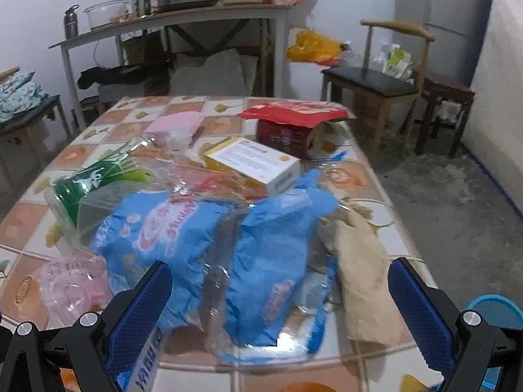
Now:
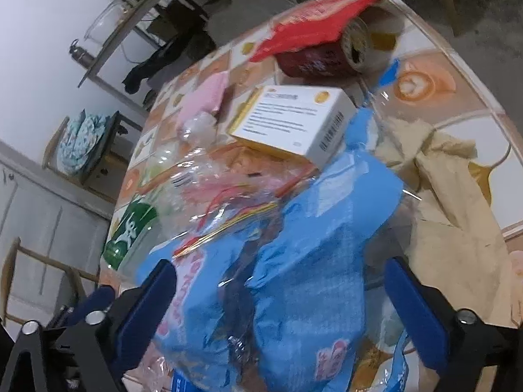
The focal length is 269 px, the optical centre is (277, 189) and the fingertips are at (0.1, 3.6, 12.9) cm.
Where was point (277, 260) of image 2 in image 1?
[262, 216]
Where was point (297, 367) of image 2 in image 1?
[257, 292]
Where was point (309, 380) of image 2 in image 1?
[258, 312]
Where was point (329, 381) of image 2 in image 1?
[266, 326]
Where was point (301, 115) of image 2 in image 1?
[267, 162]
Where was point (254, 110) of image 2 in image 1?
[229, 148]
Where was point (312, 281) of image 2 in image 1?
[281, 234]
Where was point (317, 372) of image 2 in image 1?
[268, 304]
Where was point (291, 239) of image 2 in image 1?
[271, 209]
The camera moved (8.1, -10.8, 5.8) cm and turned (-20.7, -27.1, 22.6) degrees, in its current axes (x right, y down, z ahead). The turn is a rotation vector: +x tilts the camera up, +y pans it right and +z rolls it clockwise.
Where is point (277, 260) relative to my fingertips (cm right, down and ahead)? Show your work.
Same point in image 1: (262, 216)
Lens distortion: small
Corrected for the turn = (262, 216) rotated by (20.7, 27.1, -22.6) degrees = (388, 92)
Disparity in y = 92 - 260 = -168 px
Pixels from centre = 92 - 189 = -97 px
Depth = (focal length * move down - pixels from centre * move ahead) / disparity = (269 * (-10.8) - (-97) * 5.8) / (-168) = (-2905.2 - (-562.6)) / (-168) = -2342.6 / (-168) = 13.9 cm
Right of the camera = (x - centre x) * depth / focal length = (277 - 277) * 13.9 / 269 = 0.0 cm
Down from the camera = (y - centre y) * depth / focal length = (260 - 189) * 13.9 / 269 = 3.7 cm
Offset = (right, down, depth) - fingertips = (0.0, 3.7, 13.9) - (0.1, 3.6, 12.9) = (-0.1, 0.1, 1.0) cm
Would closing now pinch that exact spot? maybe
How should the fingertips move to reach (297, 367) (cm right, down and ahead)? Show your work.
Same point in image 1: (257, 292)
Lens distortion: too large to triangulate
Depth by eye: about 12.5 cm
Right of the camera: about 1.1 cm
Down from the camera: about 9.9 cm
Offset = (right, down, depth) - fingertips = (1.1, 9.9, 12.5) - (0.1, 3.6, 12.9) = (1.0, 6.3, -0.4) cm
Would closing now pinch that exact spot? no
